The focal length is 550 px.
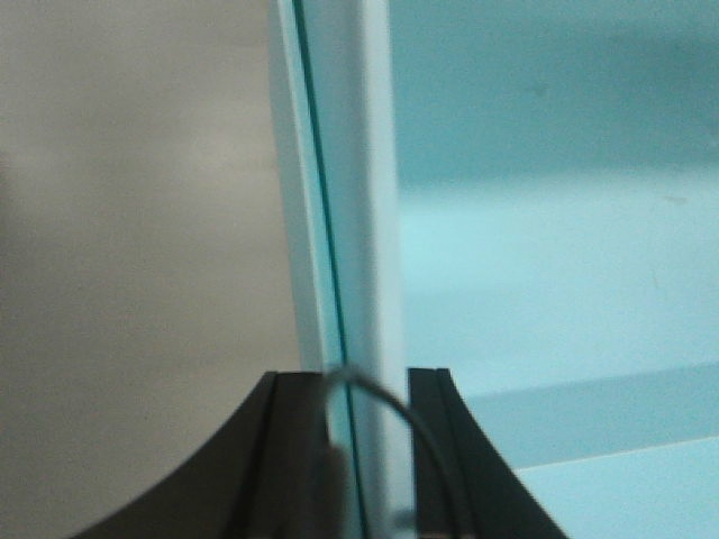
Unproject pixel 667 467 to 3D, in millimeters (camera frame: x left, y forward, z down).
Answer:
(-122, 213, 85)

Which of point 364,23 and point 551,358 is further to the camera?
point 551,358

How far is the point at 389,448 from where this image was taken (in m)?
0.080

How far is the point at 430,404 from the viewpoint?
0.300ft

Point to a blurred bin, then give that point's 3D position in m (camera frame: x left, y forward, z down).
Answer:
[347, 224], at (0.000, 0.092, -0.003)

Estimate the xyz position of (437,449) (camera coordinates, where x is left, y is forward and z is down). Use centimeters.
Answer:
(-1.3, 8.1, 3.0)

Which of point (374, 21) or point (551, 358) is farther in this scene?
point (551, 358)

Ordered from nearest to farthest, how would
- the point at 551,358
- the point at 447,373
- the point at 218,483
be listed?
1. the point at 218,483
2. the point at 447,373
3. the point at 551,358

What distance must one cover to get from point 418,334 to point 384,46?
17.1 centimetres

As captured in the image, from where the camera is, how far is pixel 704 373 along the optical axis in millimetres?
228

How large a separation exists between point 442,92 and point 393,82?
0.065 ft

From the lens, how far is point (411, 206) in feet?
0.756

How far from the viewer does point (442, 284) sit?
0.747 ft

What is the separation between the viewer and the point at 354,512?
9.3 cm

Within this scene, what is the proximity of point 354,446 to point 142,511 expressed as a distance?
1.39 inches

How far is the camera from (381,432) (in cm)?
8.3

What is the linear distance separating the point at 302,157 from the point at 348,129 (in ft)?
0.141

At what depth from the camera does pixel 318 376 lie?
0.098 m
